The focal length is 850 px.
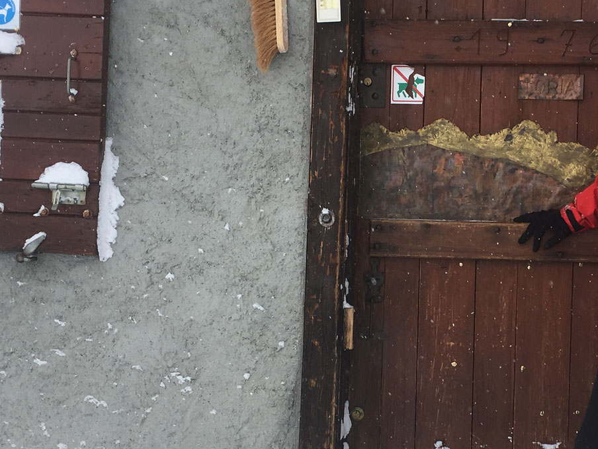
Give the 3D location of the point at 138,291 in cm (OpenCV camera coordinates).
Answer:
(-53, 23, 298)

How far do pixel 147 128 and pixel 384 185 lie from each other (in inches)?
32.8

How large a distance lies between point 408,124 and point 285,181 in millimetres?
519

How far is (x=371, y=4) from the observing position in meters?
3.07

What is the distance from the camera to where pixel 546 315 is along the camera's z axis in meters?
2.89

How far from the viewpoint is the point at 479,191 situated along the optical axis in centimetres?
297

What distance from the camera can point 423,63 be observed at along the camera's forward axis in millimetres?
3014

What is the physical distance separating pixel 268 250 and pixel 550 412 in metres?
1.14

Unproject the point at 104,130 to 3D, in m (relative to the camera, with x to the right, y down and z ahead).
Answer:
(-0.64, -0.31, 3.00)

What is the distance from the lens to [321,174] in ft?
9.32

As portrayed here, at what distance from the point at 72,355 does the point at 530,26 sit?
194 cm

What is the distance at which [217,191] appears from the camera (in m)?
2.93

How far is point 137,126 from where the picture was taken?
3.00m

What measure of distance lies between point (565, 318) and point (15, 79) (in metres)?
2.04

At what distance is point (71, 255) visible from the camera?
303cm

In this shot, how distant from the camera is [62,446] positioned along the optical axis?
9.88 ft

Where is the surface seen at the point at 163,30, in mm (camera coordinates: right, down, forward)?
(-441, -644, 2984)

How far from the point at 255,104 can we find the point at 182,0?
425mm
